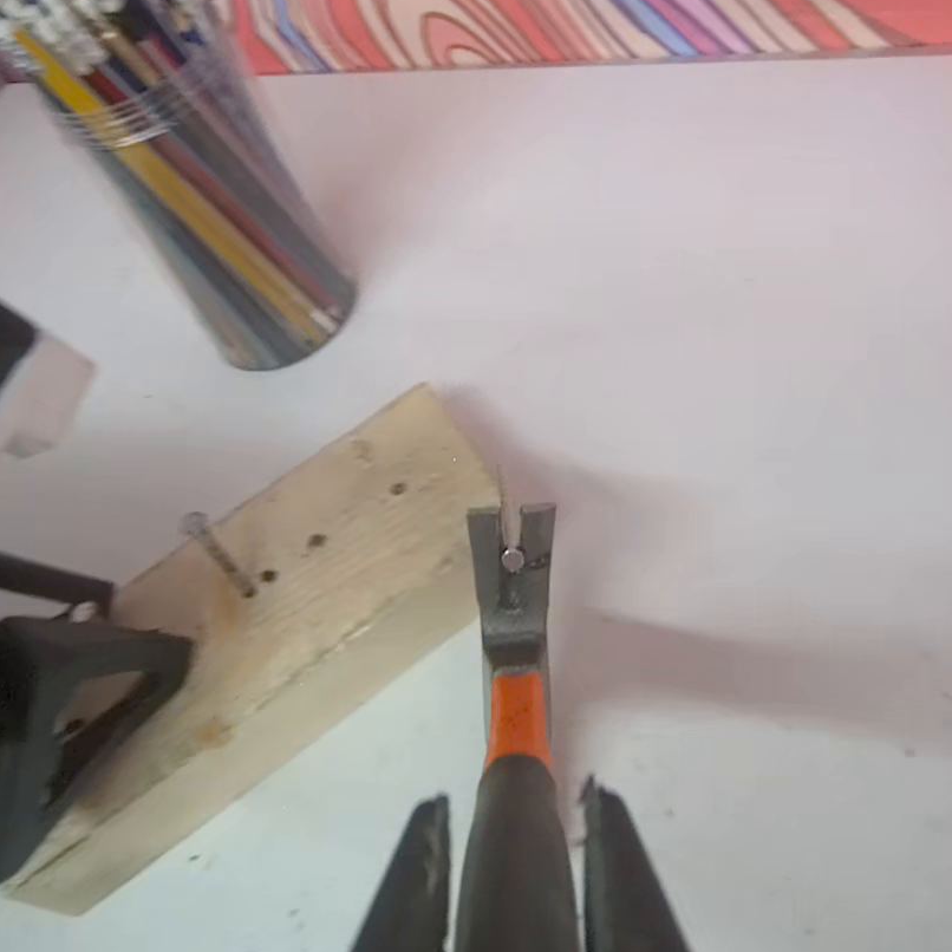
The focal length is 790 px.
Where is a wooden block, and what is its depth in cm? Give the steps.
Pixel: (356, 533)
Edges: (162, 562), (302, 749)
Apparent span = √((302 - 162)² + (749 - 562)²) = 234 px
Actual span ≈ 8.8 cm
Depth = focal length × actual span / apparent span = 790 × 8.8 / 234 = 29.7 cm
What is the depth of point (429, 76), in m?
0.571
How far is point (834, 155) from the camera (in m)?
0.428
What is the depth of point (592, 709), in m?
0.283
